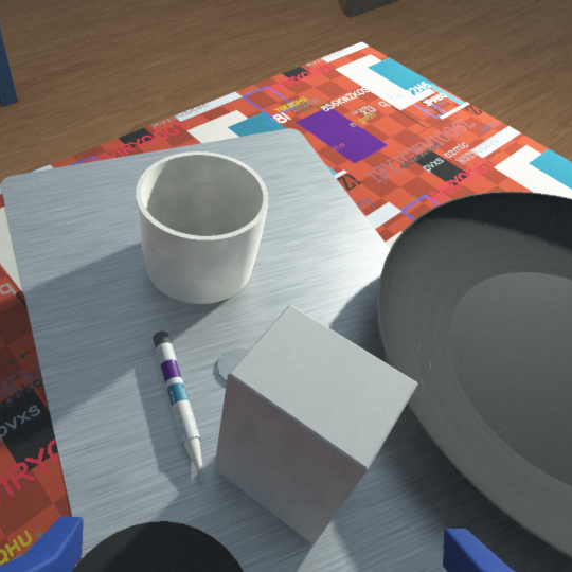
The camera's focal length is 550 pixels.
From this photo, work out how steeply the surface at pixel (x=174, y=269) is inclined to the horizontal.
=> 87 degrees.
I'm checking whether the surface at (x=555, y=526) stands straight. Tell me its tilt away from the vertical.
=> 66 degrees.
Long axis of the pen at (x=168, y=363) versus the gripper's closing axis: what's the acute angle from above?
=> 70 degrees.
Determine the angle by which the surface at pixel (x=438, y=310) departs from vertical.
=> 74 degrees.
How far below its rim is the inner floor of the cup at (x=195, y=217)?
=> 6.1 cm.
